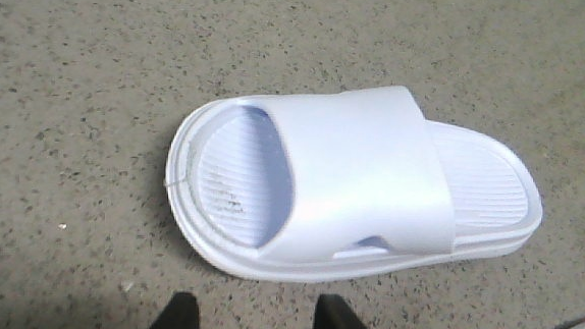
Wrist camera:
- the slipper at (293, 186) est. width: 9 cm.
- depth to the slipper at (293, 186): 22 cm.
